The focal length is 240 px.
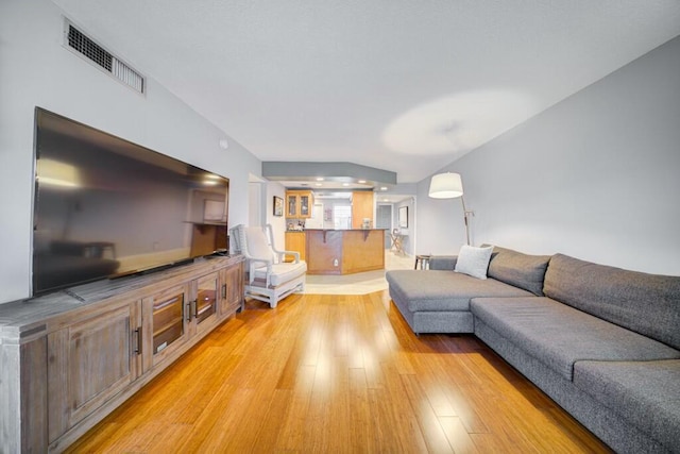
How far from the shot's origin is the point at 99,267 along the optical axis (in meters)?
1.38

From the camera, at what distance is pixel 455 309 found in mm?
2336

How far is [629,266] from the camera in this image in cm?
184

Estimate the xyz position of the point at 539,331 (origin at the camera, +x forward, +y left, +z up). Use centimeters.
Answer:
(156, -130, -68)

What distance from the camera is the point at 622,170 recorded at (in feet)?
6.15

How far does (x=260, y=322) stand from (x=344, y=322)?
952 mm

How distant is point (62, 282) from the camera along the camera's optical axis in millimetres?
1205

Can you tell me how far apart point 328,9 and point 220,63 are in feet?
3.22

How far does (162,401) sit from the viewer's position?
4.96 ft

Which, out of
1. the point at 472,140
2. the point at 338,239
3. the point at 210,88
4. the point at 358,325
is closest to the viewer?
the point at 210,88

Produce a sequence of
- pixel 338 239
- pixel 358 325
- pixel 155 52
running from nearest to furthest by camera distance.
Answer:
pixel 155 52, pixel 358 325, pixel 338 239

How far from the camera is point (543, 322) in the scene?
1673mm

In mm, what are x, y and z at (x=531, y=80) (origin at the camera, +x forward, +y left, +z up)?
(2043, -1637, 1251)

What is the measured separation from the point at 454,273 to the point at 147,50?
3664 millimetres

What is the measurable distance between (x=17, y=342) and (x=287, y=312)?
7.46ft

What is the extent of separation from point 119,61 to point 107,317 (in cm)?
178

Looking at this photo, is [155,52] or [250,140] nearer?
[155,52]

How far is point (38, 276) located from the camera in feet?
3.64

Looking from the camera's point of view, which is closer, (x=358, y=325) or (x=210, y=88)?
(x=210, y=88)

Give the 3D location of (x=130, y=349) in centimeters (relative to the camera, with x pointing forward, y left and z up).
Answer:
(144, 127, -74)

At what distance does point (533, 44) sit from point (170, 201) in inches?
113

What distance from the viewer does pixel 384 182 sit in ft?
17.9
